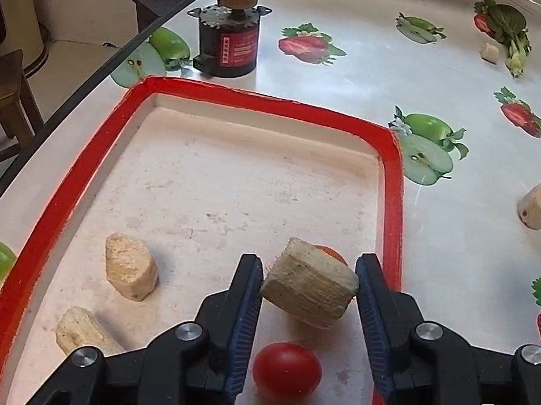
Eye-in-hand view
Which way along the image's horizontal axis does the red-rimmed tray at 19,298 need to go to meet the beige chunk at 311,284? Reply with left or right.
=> right
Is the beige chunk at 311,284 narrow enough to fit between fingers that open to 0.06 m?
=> Yes
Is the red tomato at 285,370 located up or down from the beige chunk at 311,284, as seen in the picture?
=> down
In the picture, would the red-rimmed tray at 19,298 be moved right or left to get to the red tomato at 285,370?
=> right
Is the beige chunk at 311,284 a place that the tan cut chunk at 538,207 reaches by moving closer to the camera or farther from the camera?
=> closer
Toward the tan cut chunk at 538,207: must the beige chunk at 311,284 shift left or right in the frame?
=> right
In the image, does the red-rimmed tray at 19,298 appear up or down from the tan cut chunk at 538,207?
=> down
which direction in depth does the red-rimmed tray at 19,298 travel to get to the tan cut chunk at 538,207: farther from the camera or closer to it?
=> farther
